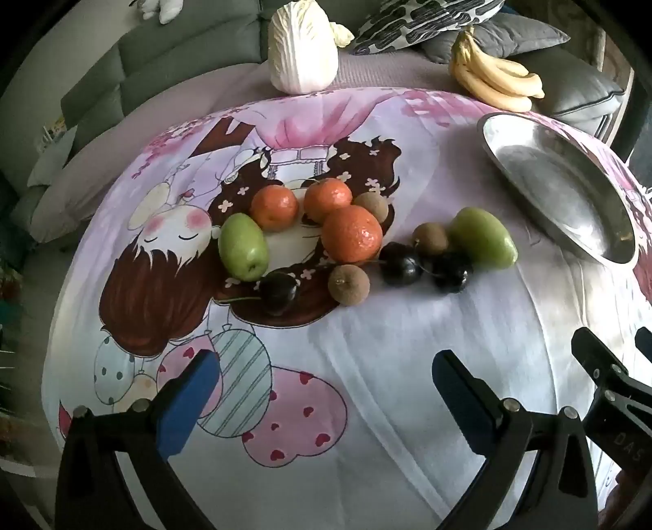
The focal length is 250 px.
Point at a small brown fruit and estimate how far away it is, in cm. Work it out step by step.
Location: (349, 285)
Endpoints: (328, 284), (369, 284)
Size in the image = 369 - 328 = 41 px
Physical size ≈ 2.6 cm
Distance = focal length * physical size / size in the image = 250 * 2.6 / 41 = 15.9 cm
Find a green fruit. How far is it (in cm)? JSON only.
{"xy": [241, 244], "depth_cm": 16.5}
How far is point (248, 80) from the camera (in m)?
0.435
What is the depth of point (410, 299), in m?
0.157
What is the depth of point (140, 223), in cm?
22.0
